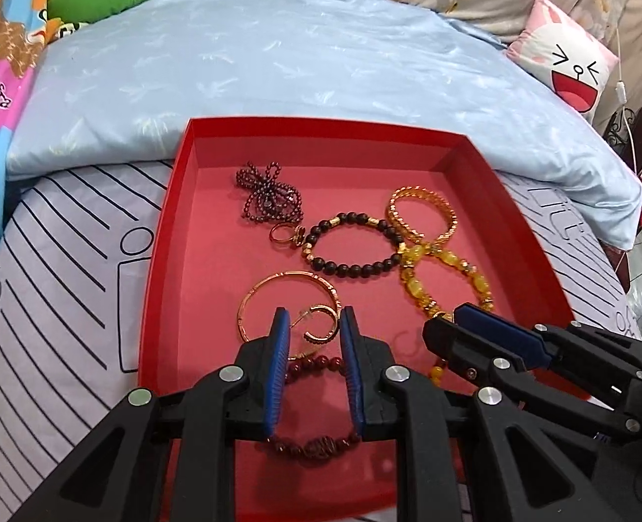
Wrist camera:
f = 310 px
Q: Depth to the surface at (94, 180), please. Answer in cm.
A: 20.5 cm
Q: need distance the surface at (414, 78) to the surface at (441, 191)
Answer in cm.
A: 18.8 cm
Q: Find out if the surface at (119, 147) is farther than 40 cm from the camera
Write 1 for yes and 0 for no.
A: 0
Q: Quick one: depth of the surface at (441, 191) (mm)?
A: 262 mm
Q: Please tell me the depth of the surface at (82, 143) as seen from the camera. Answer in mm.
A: 183 mm
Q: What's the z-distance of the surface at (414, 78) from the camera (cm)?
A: 33.5 cm
